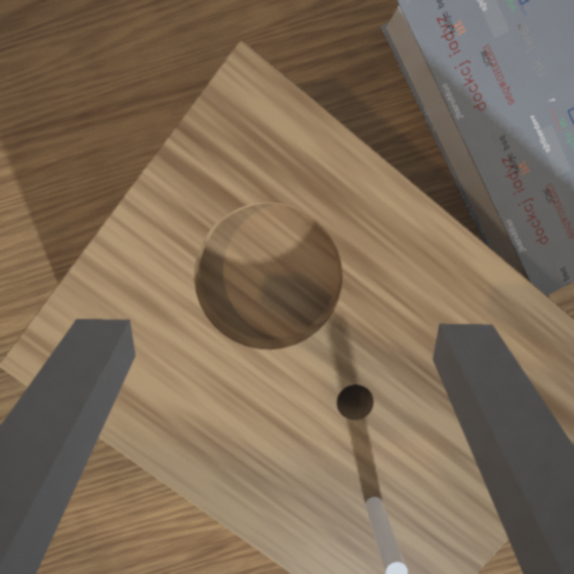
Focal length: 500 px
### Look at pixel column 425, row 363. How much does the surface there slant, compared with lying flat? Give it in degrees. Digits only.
0

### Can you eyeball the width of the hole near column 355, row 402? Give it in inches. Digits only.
0.6

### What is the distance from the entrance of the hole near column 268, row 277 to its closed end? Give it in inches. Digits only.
0.6

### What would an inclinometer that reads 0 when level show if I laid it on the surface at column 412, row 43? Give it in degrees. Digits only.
85

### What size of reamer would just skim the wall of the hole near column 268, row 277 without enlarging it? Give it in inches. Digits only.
2.1

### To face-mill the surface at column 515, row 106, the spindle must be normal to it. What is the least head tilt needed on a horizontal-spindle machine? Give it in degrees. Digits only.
90

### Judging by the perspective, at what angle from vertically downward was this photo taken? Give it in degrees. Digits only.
8

